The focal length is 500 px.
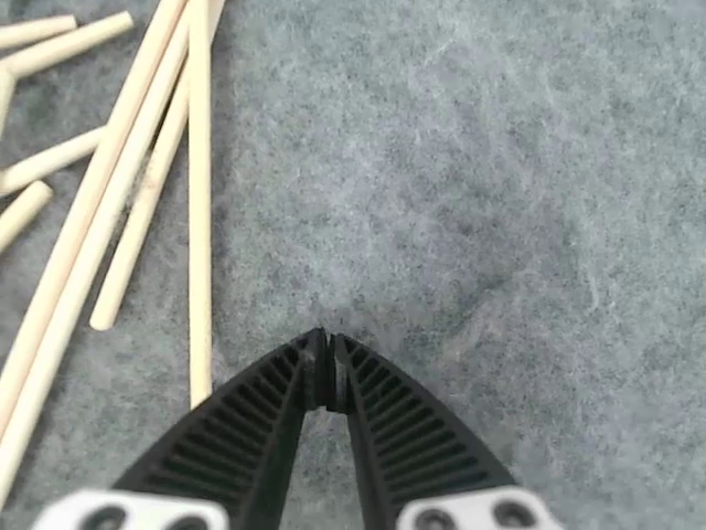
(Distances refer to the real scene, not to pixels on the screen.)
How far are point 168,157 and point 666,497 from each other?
209 millimetres

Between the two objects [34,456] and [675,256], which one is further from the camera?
[675,256]

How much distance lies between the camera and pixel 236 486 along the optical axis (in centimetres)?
8.2

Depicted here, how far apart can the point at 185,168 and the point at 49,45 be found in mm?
47

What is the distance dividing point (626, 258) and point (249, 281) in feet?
0.46

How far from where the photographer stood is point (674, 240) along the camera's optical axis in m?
0.20

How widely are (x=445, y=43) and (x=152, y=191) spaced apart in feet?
0.37

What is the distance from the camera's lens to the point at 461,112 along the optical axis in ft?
0.58

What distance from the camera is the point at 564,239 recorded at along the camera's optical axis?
0.602 feet

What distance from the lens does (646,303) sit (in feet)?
0.62

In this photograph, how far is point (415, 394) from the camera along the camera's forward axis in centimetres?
10.4

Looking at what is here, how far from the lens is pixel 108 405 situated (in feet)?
0.45

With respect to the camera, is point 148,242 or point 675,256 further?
point 675,256

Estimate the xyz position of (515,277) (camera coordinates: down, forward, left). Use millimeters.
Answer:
(6, 177, -59)

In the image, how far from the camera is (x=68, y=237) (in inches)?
5.24

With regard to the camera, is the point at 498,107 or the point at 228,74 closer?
the point at 228,74

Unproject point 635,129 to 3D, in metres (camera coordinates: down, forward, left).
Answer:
(-0.050, 0.195, -0.112)

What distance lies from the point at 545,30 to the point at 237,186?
0.426 ft

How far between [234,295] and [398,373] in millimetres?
61

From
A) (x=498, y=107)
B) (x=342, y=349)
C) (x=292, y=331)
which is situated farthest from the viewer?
(x=498, y=107)

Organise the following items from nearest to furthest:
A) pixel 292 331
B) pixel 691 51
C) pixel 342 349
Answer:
pixel 342 349 → pixel 292 331 → pixel 691 51

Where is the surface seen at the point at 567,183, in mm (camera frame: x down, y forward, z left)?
(-28, 186, -81)

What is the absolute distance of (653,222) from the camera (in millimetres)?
194
